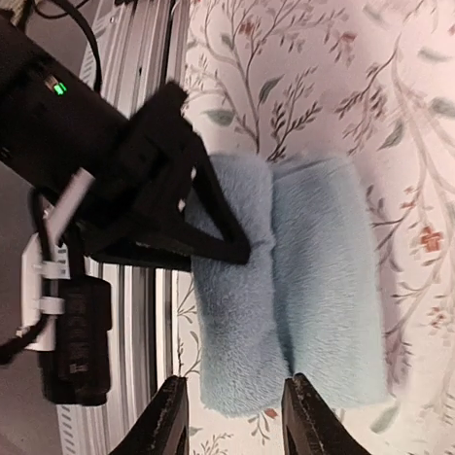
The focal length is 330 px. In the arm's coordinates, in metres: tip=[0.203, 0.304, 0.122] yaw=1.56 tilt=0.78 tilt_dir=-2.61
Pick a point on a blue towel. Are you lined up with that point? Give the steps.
Blue towel: pixel (330, 321)
Spot straight below the gripper: (313, 338)
Offset right in the picture ≈ 0.010 m
Offset up in the picture ≈ 0.009 m
Picture right, in the arm's axes = (cos(yaw), sin(yaw)) = (cos(1.56), sin(1.56)) = (0.011, 1.000)
Picture up, in the arm's axes = (-sin(yaw), cos(yaw)) = (-1.000, 0.011)
Move = offset right · picture right + offset up · picture up = 0.010 · (0.011, 1.000) + 0.009 · (-1.000, 0.011) = (-0.009, 0.010) m
Goal = tip + move = (0.203, 0.304) + (-0.009, 0.010) = (0.194, 0.314) m
Length of the move = √((-0.009)² + 0.010²) = 0.013 m
Lined up (within 0.02 m)? 0.013 < 0.02, so yes
